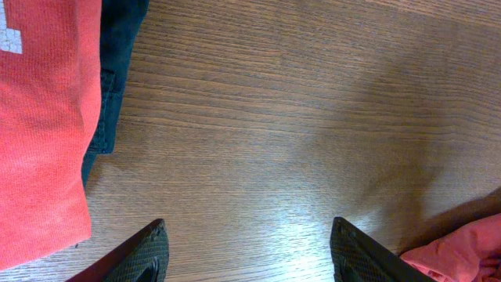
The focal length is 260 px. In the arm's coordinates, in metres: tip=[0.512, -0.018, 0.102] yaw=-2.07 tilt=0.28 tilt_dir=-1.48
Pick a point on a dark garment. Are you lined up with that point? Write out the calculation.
Dark garment: at (124, 12)
Spot straight below the gripper: (216, 143)
Error right in the picture ~ -0.050 m
Error up in the picture ~ 0.085 m
Picture right, in the arm's axes = (cos(yaw), sin(yaw)) = (cos(-2.07), sin(-2.07)) = (-0.479, -0.878)
Picture up, in the arm's axes = (-sin(yaw), cos(yaw)) = (0.878, -0.479)
Move = error right * picture right + error up * picture up = -0.050 * (-0.479, -0.878) + 0.085 * (0.878, -0.479) = (0.099, 0.003) m
Goal = tip + move = (0.512, -0.018) + (0.099, 0.003) = (0.611, -0.015) m
Distance to move = sqrt(0.099**2 + 0.003**2) = 0.099 m
Lined up (within 0.02 m)? 0.099 >= 0.02, so no
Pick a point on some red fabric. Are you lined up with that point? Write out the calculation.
Red fabric: at (49, 75)
Spot straight below the gripper: (216, 143)
Error right in the picture ~ -0.067 m
Error up in the picture ~ 0.056 m
Picture right, in the arm's axes = (cos(yaw), sin(yaw)) = (cos(-2.07), sin(-2.07)) = (-0.479, -0.878)
Picture up, in the arm's axes = (-sin(yaw), cos(yaw)) = (0.878, -0.479)
Move = error right * picture right + error up * picture up = -0.067 * (-0.479, -0.878) + 0.056 * (0.878, -0.479) = (0.081, 0.032) m
Goal = tip + move = (0.512, -0.018) + (0.081, 0.032) = (0.593, 0.014) m
Distance to move = sqrt(0.081**2 + 0.032**2) = 0.087 m
Lined up (within 0.02 m)? 0.087 >= 0.02, so no
